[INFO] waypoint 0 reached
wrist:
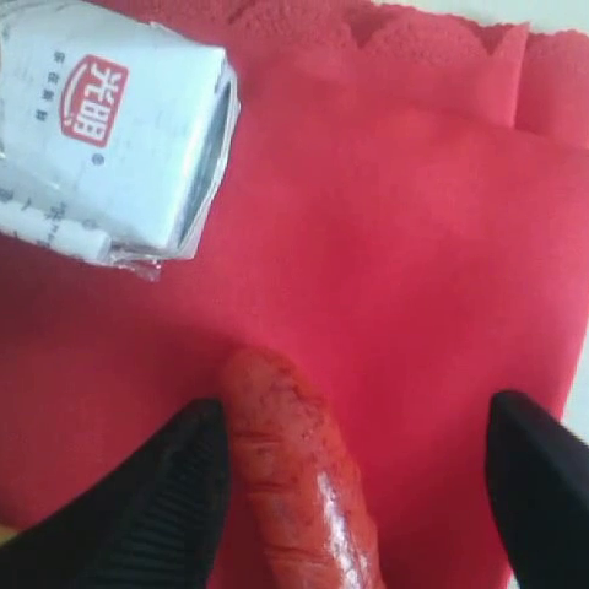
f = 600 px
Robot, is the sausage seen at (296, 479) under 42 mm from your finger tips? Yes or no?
yes
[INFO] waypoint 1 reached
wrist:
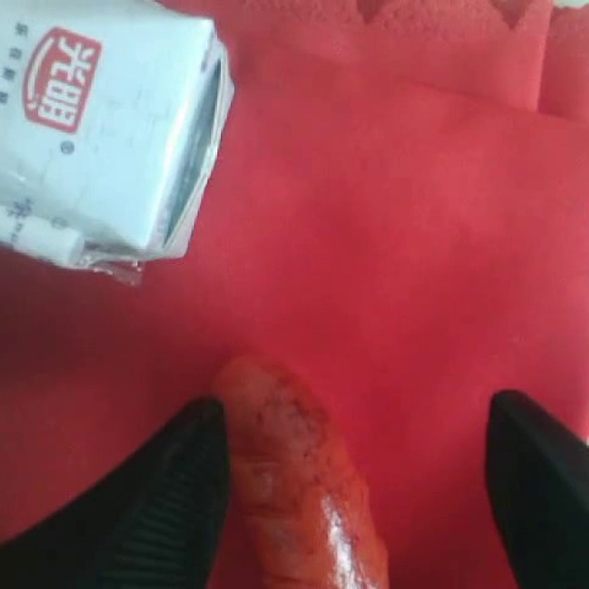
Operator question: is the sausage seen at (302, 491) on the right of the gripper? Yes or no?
no
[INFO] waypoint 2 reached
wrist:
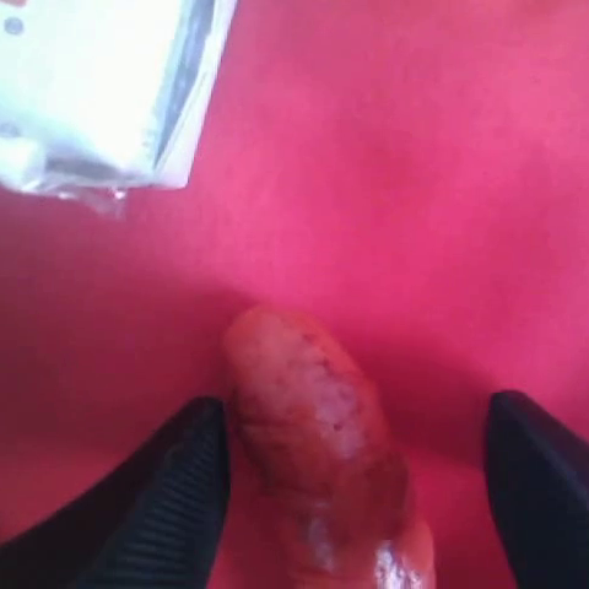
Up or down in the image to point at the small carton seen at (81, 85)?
up
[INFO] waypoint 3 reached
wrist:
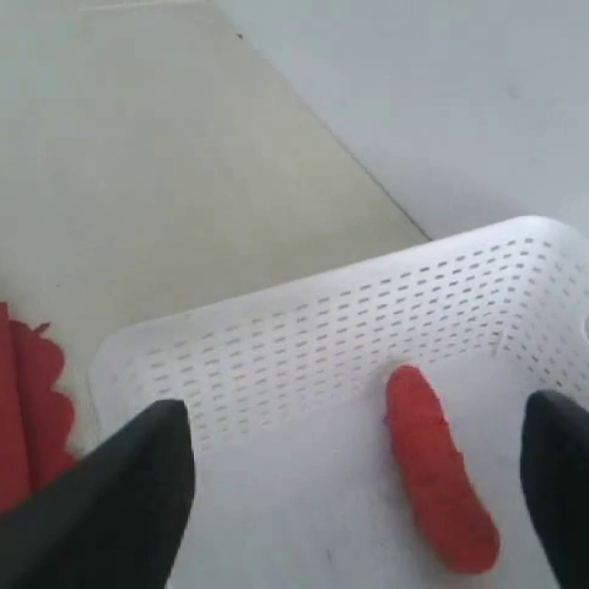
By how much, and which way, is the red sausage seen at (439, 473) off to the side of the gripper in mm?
40 mm to the right
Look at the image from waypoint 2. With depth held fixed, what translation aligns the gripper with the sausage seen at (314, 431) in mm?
8 mm to the left, then 10 mm up
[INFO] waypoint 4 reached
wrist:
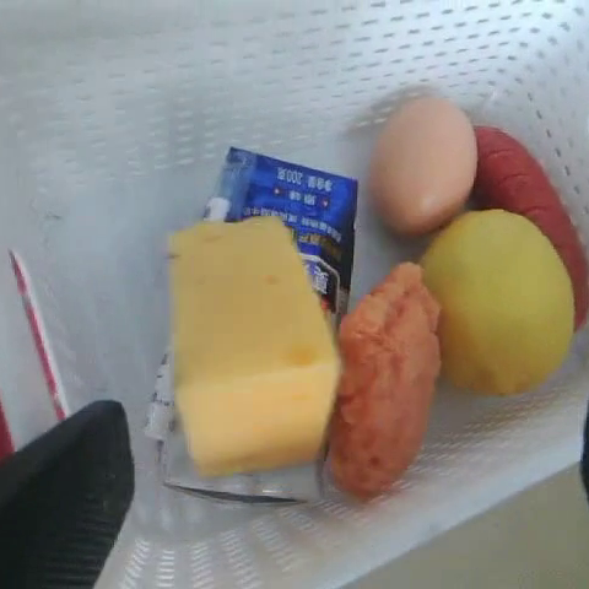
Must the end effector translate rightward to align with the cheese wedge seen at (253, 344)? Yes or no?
no
